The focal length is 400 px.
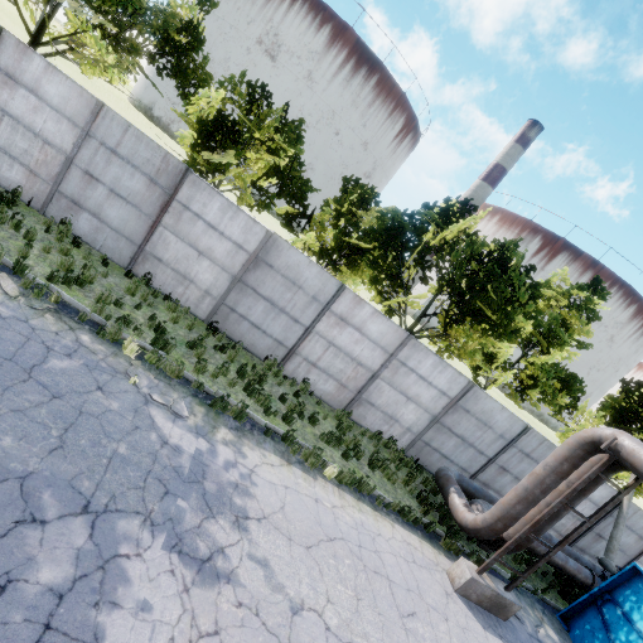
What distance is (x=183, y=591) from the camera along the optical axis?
5224 millimetres

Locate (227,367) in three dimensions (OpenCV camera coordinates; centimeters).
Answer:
(-262, 128, 1097)

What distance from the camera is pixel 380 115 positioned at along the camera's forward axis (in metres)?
73.4

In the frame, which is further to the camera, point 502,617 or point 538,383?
point 538,383

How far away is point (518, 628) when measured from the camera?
10.5 m

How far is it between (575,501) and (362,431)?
20.4 feet

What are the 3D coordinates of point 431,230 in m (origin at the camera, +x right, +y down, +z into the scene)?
(4.56, -3.81, 17.34)

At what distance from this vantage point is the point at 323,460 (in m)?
10.1

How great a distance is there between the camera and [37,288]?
8.11m

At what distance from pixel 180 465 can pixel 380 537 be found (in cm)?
528

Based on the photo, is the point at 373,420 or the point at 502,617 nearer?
the point at 502,617

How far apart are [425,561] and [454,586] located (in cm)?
82

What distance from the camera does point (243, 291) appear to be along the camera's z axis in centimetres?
1287

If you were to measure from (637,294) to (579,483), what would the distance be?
91.6m

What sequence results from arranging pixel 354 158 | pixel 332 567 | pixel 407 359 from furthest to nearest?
1. pixel 354 158
2. pixel 407 359
3. pixel 332 567

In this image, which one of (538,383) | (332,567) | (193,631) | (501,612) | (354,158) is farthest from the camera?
(354,158)

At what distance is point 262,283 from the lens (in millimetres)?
12843

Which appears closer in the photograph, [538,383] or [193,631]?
[193,631]

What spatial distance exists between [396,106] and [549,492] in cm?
7717

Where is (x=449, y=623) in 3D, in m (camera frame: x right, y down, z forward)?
(2.69, 6.42, 8.66)

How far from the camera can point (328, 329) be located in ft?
44.4

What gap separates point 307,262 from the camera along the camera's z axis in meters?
12.8

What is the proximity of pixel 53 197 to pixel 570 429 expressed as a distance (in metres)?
26.5
